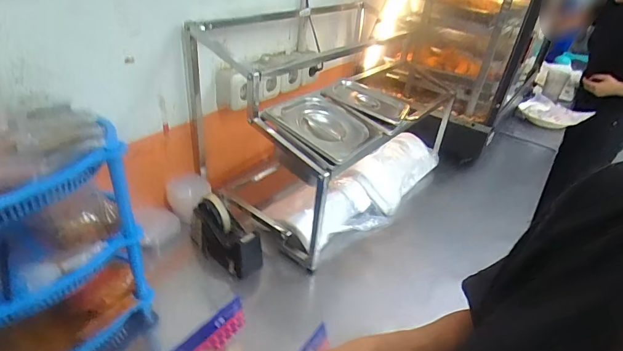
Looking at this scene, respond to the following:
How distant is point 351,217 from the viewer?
0.816 metres

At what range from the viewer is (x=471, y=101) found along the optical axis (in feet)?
3.362

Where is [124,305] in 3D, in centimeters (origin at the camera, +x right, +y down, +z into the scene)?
(-28.3, 19.6, 57.6)

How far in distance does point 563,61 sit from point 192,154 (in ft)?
6.145

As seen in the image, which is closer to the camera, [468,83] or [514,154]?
[468,83]

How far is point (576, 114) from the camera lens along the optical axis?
1259 mm

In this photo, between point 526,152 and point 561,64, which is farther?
point 561,64

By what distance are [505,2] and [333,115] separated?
527 millimetres

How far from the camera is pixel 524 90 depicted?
4.503 ft

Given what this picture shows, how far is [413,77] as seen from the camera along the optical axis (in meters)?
1.116

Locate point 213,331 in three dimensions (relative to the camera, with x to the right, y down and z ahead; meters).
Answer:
(-0.119, 0.188, 0.460)

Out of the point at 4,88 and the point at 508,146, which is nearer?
the point at 4,88

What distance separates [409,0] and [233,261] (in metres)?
0.842

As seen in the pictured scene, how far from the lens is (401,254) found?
32.15 inches

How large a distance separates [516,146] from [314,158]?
928mm

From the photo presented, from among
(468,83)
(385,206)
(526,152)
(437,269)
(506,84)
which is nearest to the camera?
(437,269)

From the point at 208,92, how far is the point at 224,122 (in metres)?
0.076

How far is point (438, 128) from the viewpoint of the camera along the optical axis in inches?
41.63

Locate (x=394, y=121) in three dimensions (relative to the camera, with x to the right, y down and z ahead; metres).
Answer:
(0.163, -0.106, 0.751)

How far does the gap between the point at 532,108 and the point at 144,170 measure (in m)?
1.251

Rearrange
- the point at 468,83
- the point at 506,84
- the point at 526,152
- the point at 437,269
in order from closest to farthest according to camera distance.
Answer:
the point at 437,269 → the point at 506,84 → the point at 468,83 → the point at 526,152

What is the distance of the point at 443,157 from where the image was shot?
3.457 feet

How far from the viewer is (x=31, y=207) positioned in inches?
16.04
